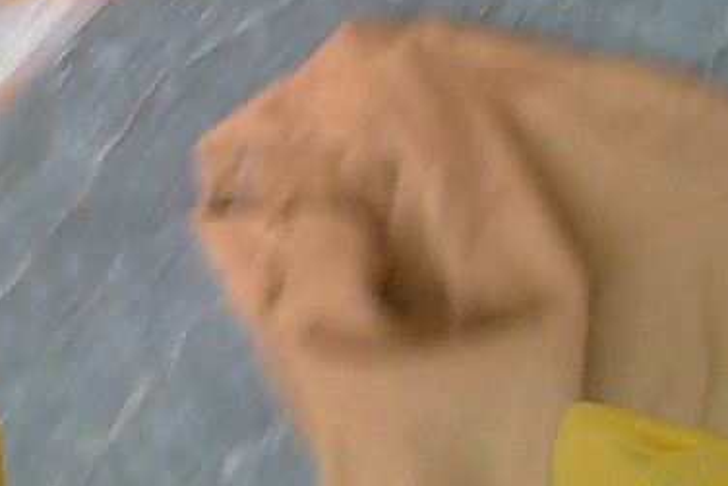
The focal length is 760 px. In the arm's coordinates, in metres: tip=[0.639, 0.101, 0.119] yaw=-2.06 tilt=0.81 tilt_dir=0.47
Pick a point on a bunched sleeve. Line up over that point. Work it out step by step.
Bunched sleeve: at (419, 241)
Where the gripper would land: (546, 312)
Gap right in the image ~ -0.030 m
Gap up in the image ~ 0.014 m
Image right, in the arm's axes = (cos(yaw), sin(yaw)) = (cos(-2.06), sin(-2.06)) = (-0.470, -0.883)
Image up, in the arm's axes = (-sin(yaw), cos(yaw)) = (0.883, -0.470)
Move = gap right * image right + gap up * image up = -0.030 * (-0.470, -0.883) + 0.014 * (0.883, -0.470) = (0.026, 0.020) m
Goal = tip + move = (0.639, 0.101) + (0.026, 0.020) = (0.665, 0.121) m
Length of the move = sqrt(0.026**2 + 0.020**2) = 0.033 m
Lined up before the move (within 0.02 m)? 0.033 >= 0.02, so no
